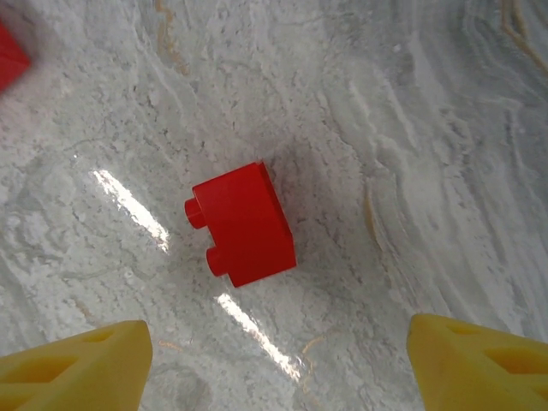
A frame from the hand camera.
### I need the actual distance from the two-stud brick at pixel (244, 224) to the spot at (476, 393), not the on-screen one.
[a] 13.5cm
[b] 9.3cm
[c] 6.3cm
c

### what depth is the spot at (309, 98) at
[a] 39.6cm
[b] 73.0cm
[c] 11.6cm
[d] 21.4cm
c

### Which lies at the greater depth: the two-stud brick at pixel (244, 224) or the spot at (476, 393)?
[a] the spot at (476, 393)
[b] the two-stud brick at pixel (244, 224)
b

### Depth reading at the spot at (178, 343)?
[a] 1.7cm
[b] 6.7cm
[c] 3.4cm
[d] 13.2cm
d

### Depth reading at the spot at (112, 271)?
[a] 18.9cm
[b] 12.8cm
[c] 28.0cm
b

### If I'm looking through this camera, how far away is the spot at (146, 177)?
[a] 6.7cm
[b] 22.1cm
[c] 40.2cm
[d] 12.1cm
d

